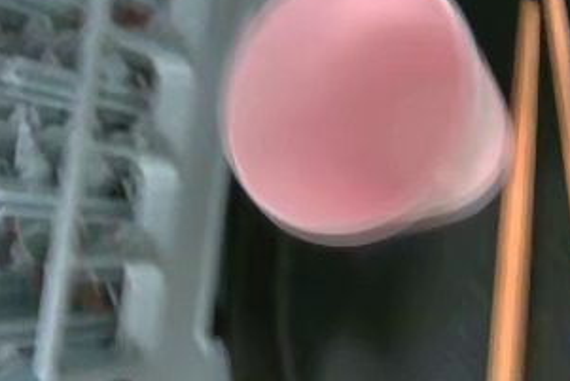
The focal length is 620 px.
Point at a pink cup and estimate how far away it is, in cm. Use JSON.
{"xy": [366, 122], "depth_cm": 17.0}
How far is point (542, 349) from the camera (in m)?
0.21
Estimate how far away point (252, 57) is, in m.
0.19
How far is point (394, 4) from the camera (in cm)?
16.5
